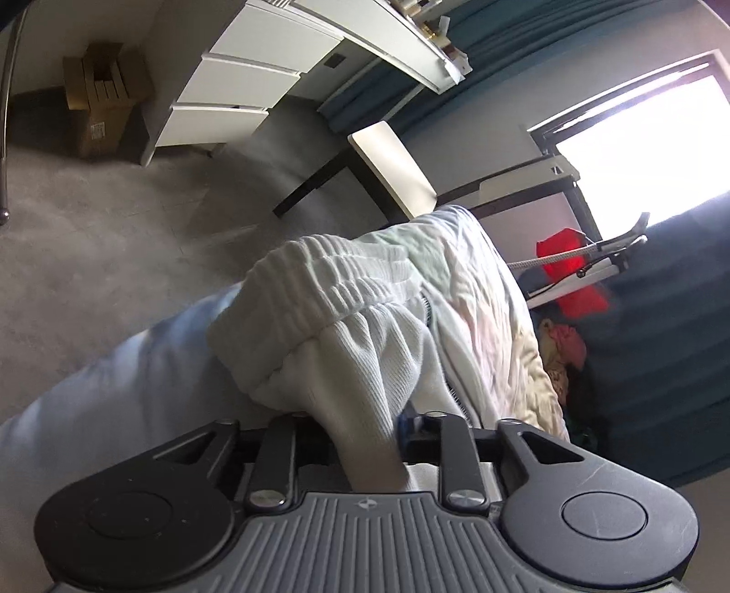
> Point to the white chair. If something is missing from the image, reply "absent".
x=392, y=169
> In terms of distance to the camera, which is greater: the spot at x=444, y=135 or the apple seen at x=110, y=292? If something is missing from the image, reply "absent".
absent
